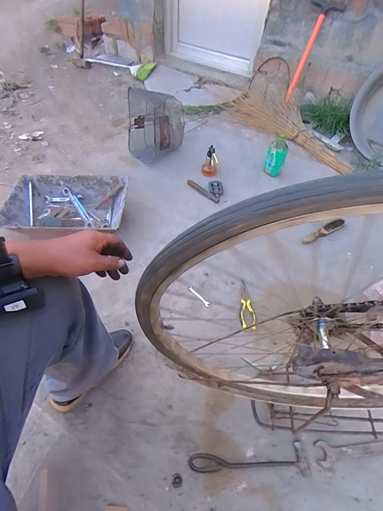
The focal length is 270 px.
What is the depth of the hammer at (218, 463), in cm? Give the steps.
Edges: (188, 459), (308, 459)
Actual size across the line of sight: about 30.6 cm
Size in pixels = 308 - 188 = 120 px
Depth = focal length * actual size / size in pixels = 270 * 30.6 / 120 = 68.8 cm
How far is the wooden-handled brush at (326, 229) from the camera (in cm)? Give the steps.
Edges: (301, 242), (344, 220)
Actual size across the line of sight: about 21.0 cm
Size in pixels = sqrt((344 - 301)^2 + (242 - 220)^2) = 48 px
Depth = focal length * actual size / size in pixels = 270 * 21.0 / 48 = 118.1 cm
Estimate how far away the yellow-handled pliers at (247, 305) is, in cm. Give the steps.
Edges: (243, 281), (243, 329)
Actual size across the line of sight: about 17.3 cm
Size in pixels = 329 - 281 = 48 px
Depth = focal length * actual size / size in pixels = 270 * 17.3 / 48 = 97.3 cm
